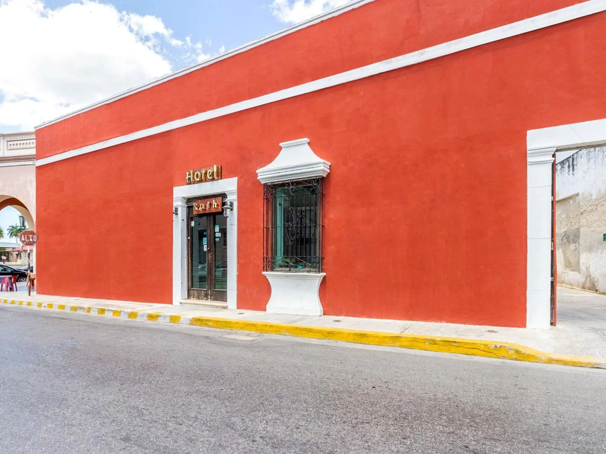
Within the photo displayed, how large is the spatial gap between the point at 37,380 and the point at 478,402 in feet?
14.8

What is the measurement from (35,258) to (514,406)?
631 inches

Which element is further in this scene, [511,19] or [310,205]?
[310,205]

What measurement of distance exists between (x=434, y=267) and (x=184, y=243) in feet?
21.1

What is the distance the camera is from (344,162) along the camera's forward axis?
25.4 feet

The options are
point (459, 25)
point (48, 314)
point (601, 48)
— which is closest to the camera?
point (601, 48)

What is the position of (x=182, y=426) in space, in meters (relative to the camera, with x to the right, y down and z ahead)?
(-0.94, 1.57, 3.09)

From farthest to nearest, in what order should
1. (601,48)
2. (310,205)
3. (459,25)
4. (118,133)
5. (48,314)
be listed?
(118,133), (48,314), (310,205), (459,25), (601,48)

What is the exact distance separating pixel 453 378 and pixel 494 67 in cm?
501

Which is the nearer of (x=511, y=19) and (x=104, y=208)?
(x=511, y=19)

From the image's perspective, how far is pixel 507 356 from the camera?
494 cm

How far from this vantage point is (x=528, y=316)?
19.3 feet

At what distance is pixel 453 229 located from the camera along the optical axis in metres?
6.51

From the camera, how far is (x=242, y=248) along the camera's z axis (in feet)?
29.6

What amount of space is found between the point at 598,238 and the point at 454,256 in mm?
6909

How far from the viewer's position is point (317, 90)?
8097mm

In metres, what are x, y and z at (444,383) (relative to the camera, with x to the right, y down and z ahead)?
(1.48, 1.63, 4.02)

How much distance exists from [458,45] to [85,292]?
40.5 feet

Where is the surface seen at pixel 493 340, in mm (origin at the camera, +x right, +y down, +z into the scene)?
(2604, 1549, 5255)

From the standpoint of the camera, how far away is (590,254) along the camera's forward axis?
1109 centimetres

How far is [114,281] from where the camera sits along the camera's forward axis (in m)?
11.7

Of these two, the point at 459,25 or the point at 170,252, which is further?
the point at 170,252

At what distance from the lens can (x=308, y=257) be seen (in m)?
8.06
